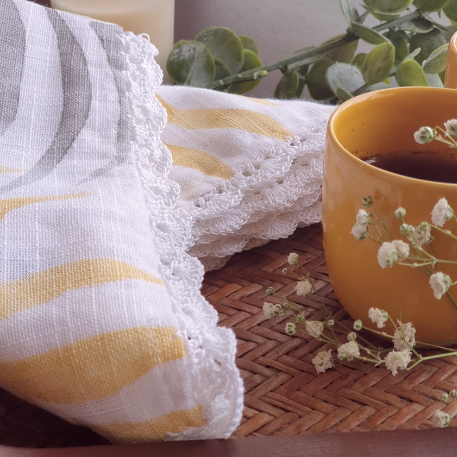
Q: Tell me the distance from the camera to the folded napkin at (244, 167). Use inches. A rough figure will do. Number only.
A: 16
Q: Tell me the distance from the camera to the dried flower sprig at (413, 244). Use inches. A rough figure will do. Number only.
A: 13
Q: Tell me the distance from the camera to the white crochet lace edging at (174, 255). Use inches. A rough figure will do. Number only.
A: 14
Q: Tell me the distance from the camera to the plant stem at (308, 54). Use inches. A rough figure will do. Number only.
A: 20
Q: Tell me the distance from the camera to pixel (212, 232). Use inches. A rough figure will do. Number only.
A: 16
Q: Tell me the distance from the camera to pixel (62, 54). Use inches. A rough figure will do. Number only.
A: 17
Q: How far does pixel (340, 172) lie from the point of view of this shot? Use inches. A rough figure will do. Number only.
A: 14
